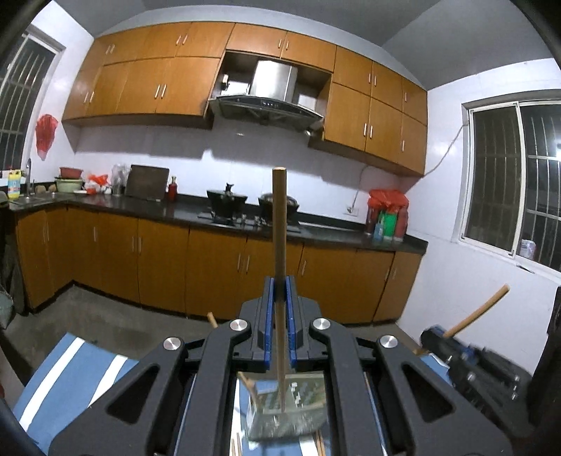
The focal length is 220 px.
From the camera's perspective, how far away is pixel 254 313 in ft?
0.290

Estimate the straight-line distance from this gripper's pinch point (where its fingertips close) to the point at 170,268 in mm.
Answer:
1438

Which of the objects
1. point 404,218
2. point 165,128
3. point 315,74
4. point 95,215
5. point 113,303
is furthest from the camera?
point 404,218

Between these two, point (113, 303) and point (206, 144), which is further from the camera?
point (206, 144)

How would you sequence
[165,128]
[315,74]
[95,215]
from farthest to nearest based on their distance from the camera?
[165,128] > [315,74] > [95,215]

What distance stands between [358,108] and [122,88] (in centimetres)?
201.8

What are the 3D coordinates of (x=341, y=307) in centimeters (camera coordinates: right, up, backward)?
(50.2, -64.8, -162.0)

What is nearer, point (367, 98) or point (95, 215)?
point (95, 215)

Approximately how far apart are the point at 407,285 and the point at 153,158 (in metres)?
2.636

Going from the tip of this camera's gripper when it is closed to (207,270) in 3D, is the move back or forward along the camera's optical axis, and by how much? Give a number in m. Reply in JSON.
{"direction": "forward", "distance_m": 1.249}

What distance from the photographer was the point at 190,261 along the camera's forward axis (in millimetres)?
1349

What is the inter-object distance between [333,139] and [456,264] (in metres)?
1.417

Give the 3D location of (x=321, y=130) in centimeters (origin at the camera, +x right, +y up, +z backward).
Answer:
(33.4, 78.0, -159.2)

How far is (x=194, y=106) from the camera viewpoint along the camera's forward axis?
133.6 centimetres

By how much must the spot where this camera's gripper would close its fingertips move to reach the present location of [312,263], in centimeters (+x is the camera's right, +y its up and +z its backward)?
(22.9, -21.4, -136.5)

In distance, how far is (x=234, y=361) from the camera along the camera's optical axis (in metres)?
0.063

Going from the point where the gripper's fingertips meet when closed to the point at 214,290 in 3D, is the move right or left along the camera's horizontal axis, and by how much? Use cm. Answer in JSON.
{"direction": "left", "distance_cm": 45.4}

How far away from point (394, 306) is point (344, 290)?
63.4 centimetres

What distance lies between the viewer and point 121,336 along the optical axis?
3.290 feet

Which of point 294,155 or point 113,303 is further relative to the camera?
point 294,155

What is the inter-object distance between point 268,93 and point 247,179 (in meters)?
0.775

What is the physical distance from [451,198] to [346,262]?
110.2 cm

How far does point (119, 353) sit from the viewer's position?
861mm

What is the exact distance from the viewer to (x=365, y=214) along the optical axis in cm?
212.4

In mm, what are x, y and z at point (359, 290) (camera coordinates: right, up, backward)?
(642, -511, -1616)

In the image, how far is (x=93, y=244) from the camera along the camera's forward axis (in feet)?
3.898

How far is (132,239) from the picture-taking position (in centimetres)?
124.6
